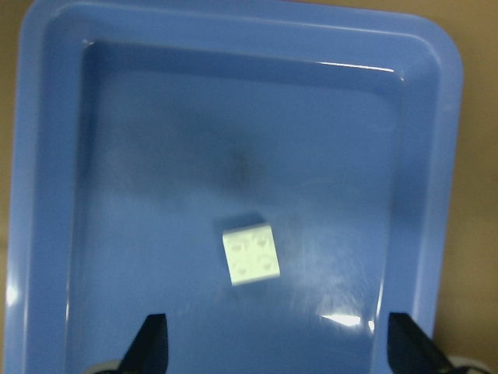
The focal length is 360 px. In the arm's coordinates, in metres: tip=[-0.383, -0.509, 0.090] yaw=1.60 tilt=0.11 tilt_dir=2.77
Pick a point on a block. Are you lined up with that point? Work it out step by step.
Block: at (251, 253)
Spot straight below the gripper: (266, 278)
Gap right in the picture ≈ -0.009 m
Gap up in the picture ≈ 0.016 m
Picture right, in the arm's axes = (cos(yaw), sin(yaw)) = (cos(1.60), sin(1.60)) = (-0.029, 1.000)
Picture up, in the arm's axes = (-sin(yaw), cos(yaw)) = (-1.000, -0.029)
Move = gap right × picture right + gap up × picture up = -0.009 × (-0.029, 1.000) + 0.016 × (-1.000, -0.029) = (-0.016, -0.009) m
Target = tip + move = (-0.383, -0.509) + (-0.016, -0.009) = (-0.399, -0.518) m
Distance to move = √((-0.016)² + (-0.009)²) = 0.018 m
Lined up (within 0.02 m)? 0.018 < 0.02, so yes
